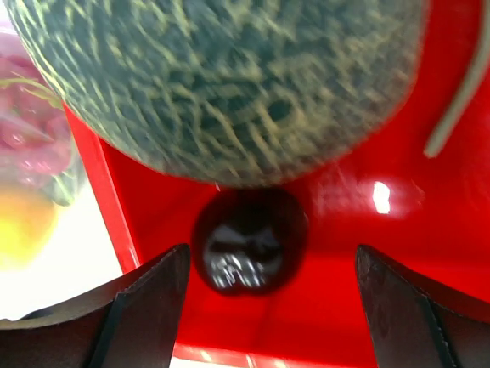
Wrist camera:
<question>For a person standing where the camera is and facing the same way, which hand, left or right, is nearer to the glossy red tray at x=457, y=216? Return JSON.</question>
<answer>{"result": "right"}</answer>
<question>With x growing to the right, is centre_x minus the glossy red tray at x=457, y=216's x greater than zero? Return JSON.</question>
<answer>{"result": "no"}</answer>
